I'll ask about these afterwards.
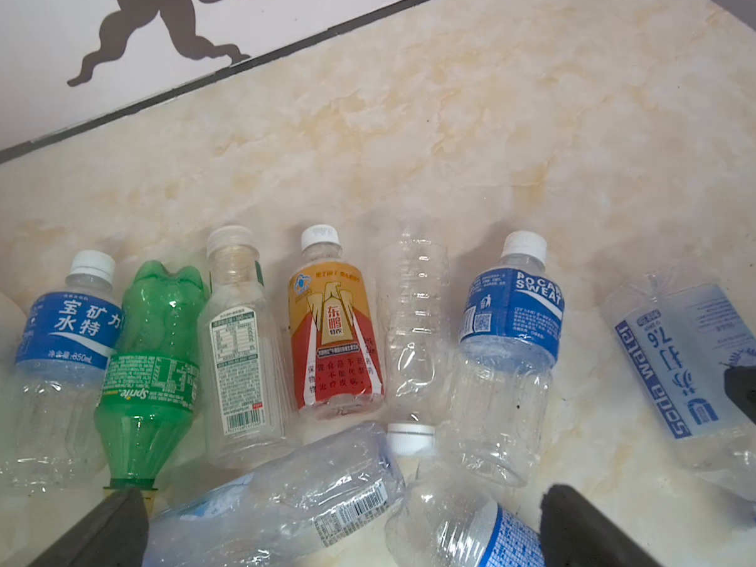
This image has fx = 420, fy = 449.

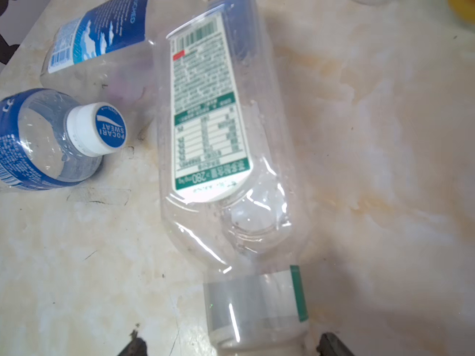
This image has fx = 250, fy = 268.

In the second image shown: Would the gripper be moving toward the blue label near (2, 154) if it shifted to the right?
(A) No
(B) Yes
A
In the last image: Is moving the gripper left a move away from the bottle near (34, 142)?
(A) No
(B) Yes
A
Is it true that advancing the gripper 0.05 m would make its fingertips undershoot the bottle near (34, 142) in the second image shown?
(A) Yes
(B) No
A
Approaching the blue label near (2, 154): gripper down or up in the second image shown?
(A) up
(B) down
A
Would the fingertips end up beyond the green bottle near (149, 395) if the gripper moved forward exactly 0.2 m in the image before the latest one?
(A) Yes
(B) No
A
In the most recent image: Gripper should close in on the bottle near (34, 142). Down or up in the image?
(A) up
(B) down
A
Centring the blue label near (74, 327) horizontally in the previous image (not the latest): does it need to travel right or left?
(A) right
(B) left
A
